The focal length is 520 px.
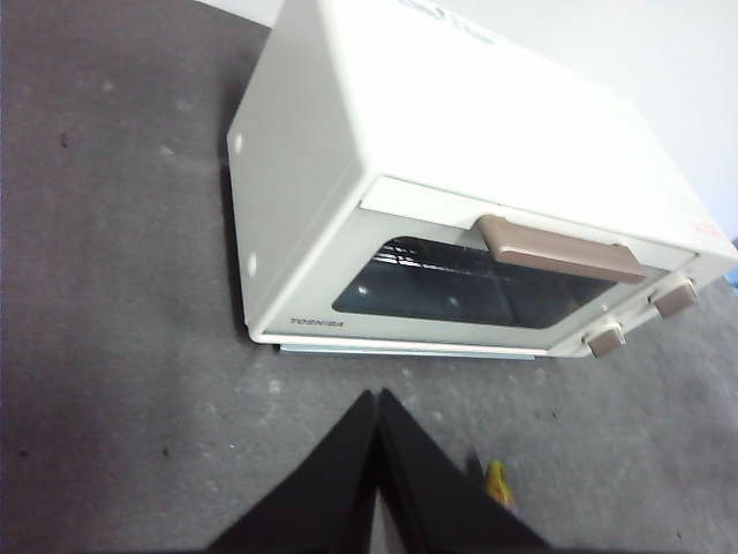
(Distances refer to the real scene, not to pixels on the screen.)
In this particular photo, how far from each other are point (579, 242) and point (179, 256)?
289 mm

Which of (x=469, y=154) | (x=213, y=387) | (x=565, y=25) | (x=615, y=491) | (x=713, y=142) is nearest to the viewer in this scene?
(x=469, y=154)

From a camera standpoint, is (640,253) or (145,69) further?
(145,69)

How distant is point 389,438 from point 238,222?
1.094 ft

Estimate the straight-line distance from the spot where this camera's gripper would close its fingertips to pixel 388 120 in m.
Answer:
0.179

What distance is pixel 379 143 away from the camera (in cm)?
25.0

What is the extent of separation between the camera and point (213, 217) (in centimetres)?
44.5

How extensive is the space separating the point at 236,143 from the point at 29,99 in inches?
6.64

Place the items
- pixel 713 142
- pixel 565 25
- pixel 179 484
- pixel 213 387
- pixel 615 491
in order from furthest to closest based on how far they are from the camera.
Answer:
1. pixel 713 142
2. pixel 565 25
3. pixel 615 491
4. pixel 213 387
5. pixel 179 484

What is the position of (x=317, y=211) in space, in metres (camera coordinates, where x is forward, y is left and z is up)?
(0.283, 0.033, 0.036)

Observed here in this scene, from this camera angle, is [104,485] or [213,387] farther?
[213,387]

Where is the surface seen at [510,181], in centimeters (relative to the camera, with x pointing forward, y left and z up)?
(29.2, -7.4, 5.3)

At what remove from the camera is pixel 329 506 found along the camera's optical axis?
0.075 metres

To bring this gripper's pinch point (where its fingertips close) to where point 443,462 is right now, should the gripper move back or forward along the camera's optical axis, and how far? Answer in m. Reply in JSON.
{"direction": "back", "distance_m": 0.039}

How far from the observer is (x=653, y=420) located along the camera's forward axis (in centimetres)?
59.4

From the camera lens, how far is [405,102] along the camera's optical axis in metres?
0.284

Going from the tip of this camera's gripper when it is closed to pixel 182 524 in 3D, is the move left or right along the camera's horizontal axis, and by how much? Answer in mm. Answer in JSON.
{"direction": "left", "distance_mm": 113}

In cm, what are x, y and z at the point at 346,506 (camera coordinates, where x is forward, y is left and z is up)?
(8.2, 0.5, -3.6)

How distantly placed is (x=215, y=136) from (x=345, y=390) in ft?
0.903

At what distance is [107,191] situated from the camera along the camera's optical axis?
0.407 metres

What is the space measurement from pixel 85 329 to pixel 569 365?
46.7 cm

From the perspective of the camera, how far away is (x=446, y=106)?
0.306 m

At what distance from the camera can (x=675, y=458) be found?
0.573 m

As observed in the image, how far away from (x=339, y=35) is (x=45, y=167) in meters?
0.251

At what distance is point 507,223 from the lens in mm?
294

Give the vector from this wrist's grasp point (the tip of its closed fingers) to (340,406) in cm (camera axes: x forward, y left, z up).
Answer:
(27.7, 2.9, -6.9)

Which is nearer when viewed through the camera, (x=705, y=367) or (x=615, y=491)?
(x=615, y=491)
